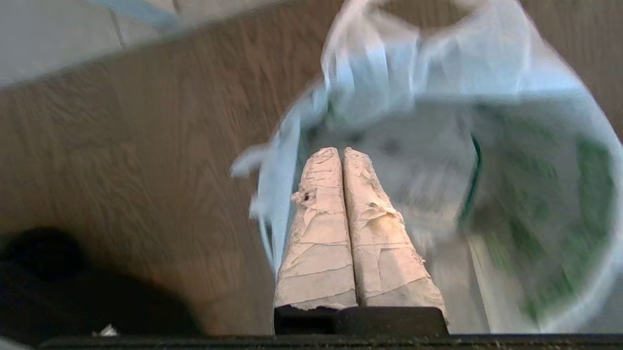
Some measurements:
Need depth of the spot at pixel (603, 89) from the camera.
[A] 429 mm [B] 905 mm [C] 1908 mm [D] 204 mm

[A]

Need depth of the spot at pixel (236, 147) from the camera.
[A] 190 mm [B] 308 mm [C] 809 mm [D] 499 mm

[D]

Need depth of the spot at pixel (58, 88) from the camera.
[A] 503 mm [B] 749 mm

[A]

